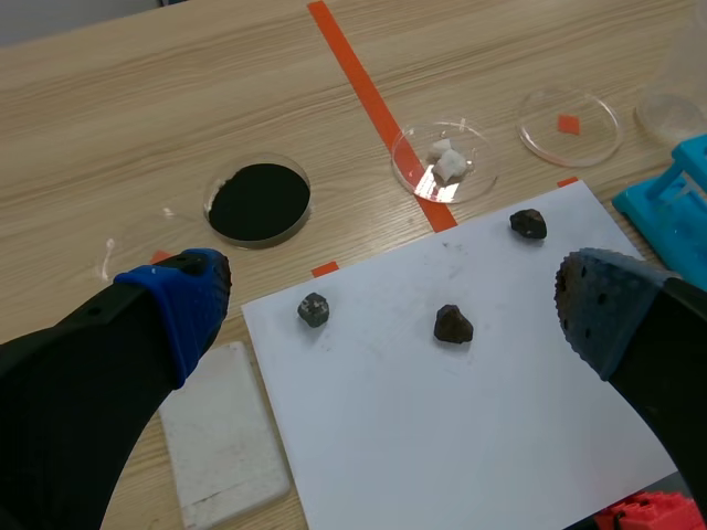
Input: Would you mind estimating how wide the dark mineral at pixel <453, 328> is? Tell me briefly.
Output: I'd say 2.4 cm.
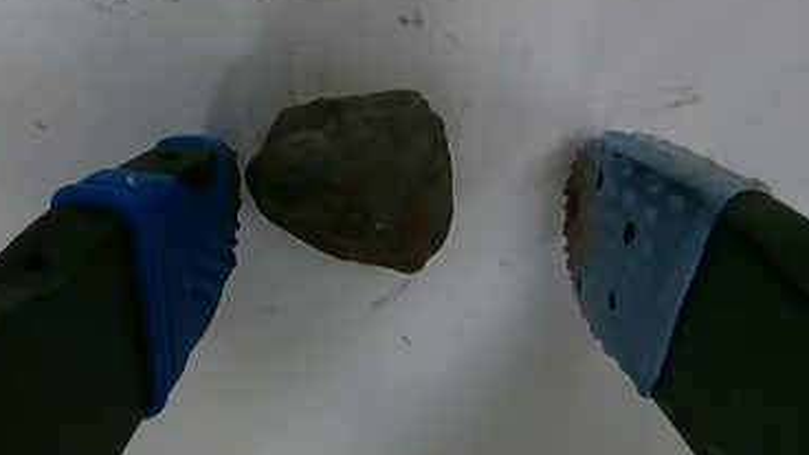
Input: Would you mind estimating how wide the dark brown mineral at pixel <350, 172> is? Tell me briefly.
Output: I'd say 2.5 cm.
